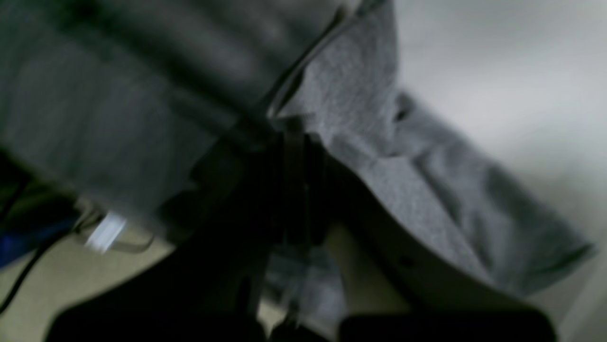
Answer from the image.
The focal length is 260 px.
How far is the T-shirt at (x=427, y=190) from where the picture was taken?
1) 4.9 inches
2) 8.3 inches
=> 2
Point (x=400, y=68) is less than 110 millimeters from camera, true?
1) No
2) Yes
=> 1
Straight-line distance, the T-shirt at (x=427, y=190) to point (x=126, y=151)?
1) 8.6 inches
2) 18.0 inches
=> 1
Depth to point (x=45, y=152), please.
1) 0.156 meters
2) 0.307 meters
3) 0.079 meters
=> 1
